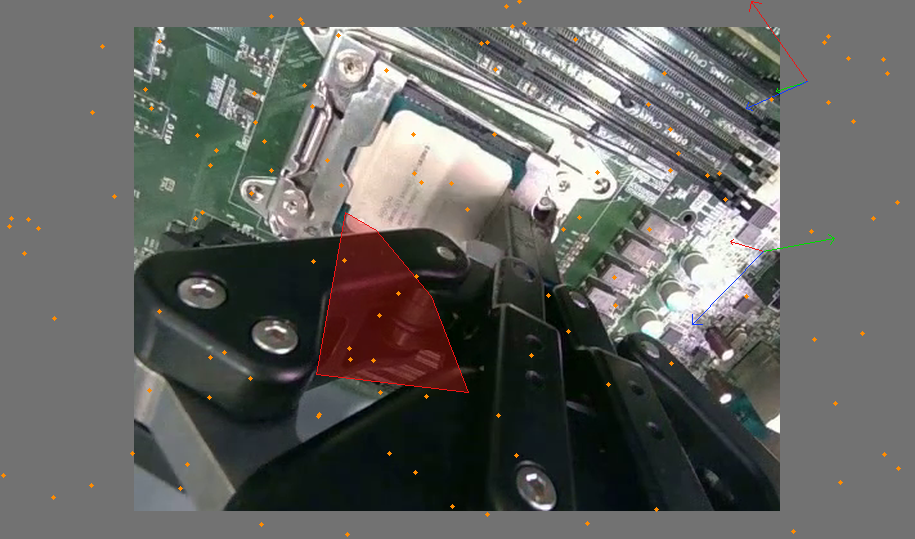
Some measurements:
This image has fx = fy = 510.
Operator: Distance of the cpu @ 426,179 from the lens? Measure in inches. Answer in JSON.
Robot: {"value_in": 6.0}
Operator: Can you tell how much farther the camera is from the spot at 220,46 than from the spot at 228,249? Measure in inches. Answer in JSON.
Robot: {"value_in": 2.5}
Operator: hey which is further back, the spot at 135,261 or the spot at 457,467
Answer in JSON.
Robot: {"value": "spot at 135,261"}
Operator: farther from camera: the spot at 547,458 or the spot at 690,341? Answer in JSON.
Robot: {"value": "spot at 690,341"}
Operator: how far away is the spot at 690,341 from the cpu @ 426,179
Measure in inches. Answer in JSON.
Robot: {"value_in": 4.7}
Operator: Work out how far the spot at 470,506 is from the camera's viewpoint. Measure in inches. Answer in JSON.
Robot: {"value_in": 2.5}
